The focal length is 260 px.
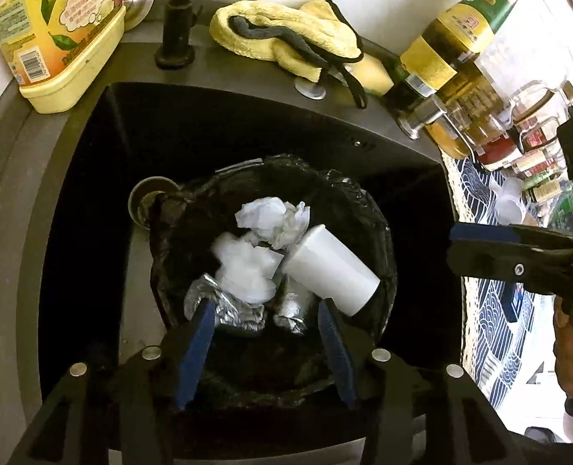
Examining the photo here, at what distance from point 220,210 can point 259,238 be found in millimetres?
60

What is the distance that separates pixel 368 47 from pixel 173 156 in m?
0.288

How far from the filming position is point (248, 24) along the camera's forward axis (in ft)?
0.645

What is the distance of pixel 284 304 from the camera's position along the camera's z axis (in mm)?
291

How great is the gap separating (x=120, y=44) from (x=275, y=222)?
0.283 m

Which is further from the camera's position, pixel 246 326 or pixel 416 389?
pixel 246 326

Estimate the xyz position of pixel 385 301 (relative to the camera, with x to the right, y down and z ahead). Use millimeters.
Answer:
(106, 72, 255)

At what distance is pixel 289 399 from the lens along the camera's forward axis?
0.201 meters

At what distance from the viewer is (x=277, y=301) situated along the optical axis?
0.967 ft

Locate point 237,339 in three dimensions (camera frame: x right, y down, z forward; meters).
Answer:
(-0.054, 0.121, 0.273)

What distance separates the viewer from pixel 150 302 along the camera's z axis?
293 millimetres

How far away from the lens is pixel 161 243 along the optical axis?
20.3 cm

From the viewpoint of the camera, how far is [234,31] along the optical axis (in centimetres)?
19.4

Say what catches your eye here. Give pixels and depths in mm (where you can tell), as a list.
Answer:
- white paper cup (330,275): 263 mm
- dark sink basin (74,212): 158 mm
- crumpled white tissue (246,267): 283 mm
- round bin (376,229): 277 mm
- yellow label (468,26)
- yellow dish-soap jug (53,32)

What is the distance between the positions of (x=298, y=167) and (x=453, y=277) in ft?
0.731

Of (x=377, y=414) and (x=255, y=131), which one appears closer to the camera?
(x=377, y=414)

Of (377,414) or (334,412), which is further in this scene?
(334,412)

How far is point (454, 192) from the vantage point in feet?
0.934
